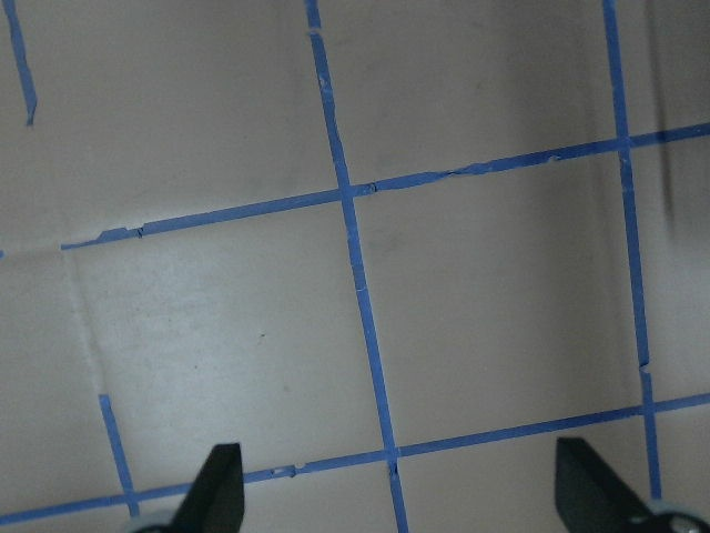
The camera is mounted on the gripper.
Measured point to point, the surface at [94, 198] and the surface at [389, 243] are 254 mm apart.
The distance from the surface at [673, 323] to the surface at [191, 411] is 438 mm.
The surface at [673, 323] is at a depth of 455 mm.
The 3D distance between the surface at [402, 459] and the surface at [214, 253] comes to 251 mm.
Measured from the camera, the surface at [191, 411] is 466 mm away.
